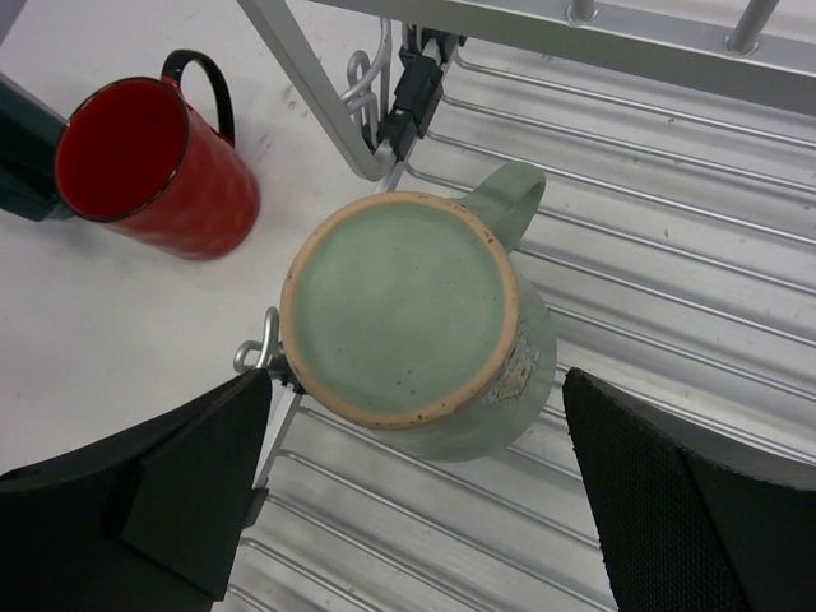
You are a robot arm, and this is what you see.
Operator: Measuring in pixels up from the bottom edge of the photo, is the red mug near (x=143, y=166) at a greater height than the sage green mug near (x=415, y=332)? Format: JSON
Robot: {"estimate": "yes"}
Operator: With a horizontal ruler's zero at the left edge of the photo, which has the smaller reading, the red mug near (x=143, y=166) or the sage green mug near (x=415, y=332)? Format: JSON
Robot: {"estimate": "the red mug"}
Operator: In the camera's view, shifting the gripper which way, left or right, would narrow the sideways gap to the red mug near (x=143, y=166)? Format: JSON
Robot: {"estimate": "left"}
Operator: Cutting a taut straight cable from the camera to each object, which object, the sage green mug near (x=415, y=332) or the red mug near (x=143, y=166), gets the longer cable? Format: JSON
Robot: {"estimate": "the red mug"}
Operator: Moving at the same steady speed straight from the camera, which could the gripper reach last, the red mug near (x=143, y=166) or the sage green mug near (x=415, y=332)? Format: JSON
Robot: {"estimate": "the red mug"}
